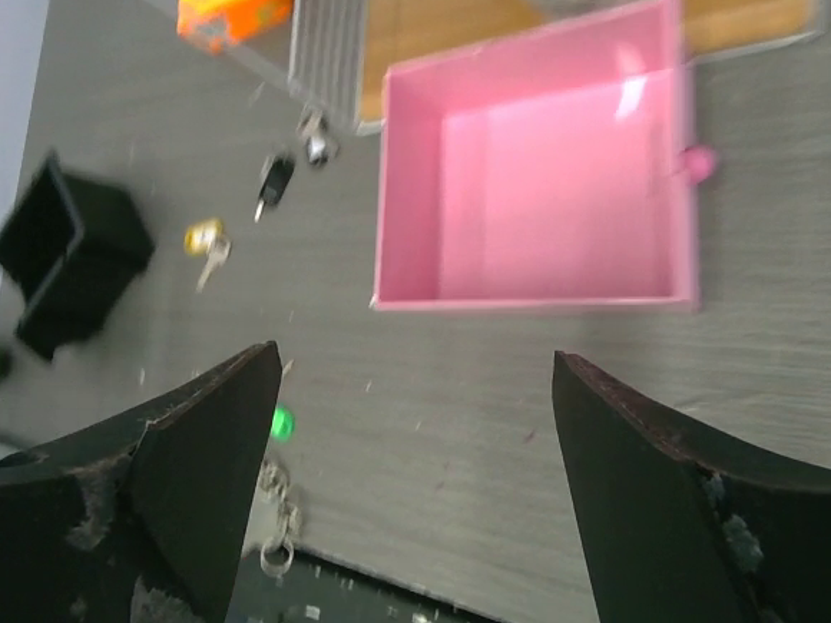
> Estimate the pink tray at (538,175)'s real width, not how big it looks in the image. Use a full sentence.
The span of the pink tray at (538,175) from edge to edge is 169 millimetres.
